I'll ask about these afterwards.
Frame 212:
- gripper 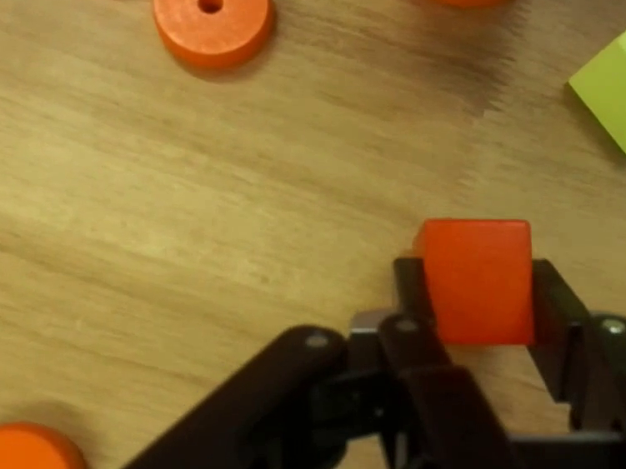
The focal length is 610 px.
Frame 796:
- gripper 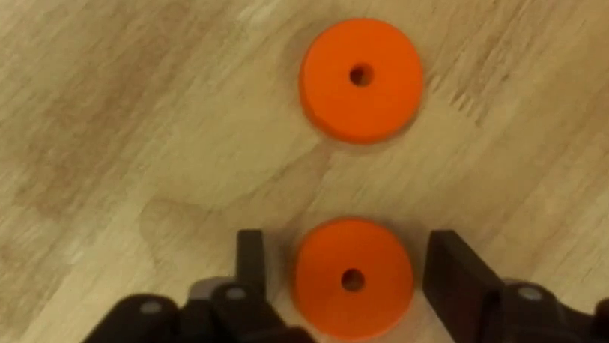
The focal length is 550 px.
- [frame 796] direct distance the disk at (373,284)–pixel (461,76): 7.1 cm.
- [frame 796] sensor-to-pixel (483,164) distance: 17.8 cm.
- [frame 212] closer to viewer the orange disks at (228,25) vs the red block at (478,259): The red block.
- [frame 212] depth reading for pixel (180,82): 20.0 cm.
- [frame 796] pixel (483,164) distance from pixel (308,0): 7.5 cm.
